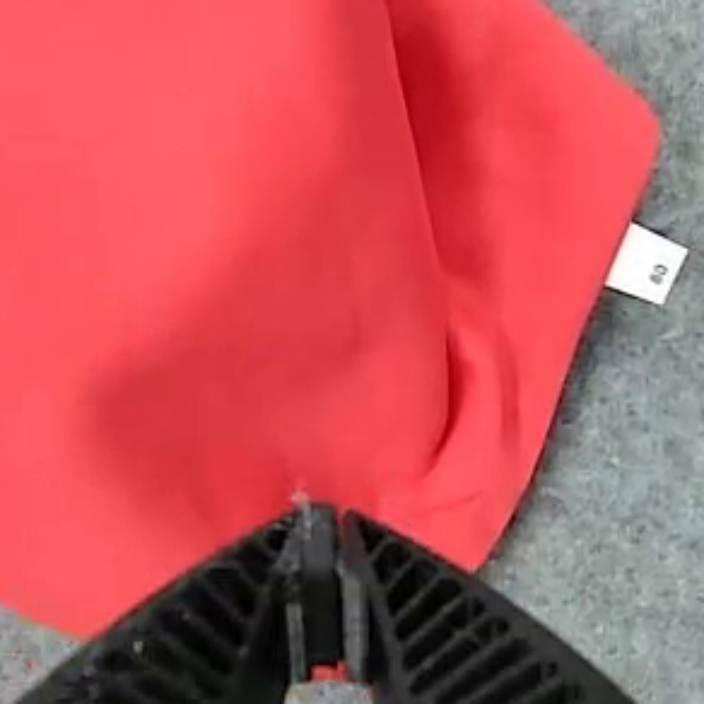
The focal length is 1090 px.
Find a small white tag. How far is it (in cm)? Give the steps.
Position in the image: (644, 268)
Edges: (634, 295), (659, 235)
Span in pixels = sqrt((659 - 634)**2 + (295 - 235)**2) = 65 px
Actual span ~ 1.4 cm
Distance from the camera = focal length * actual span / span in pixels = 1090 * 1.4 / 65 = 23.5 cm
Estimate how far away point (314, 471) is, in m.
0.230
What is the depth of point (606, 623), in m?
0.279
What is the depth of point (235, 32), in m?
0.188
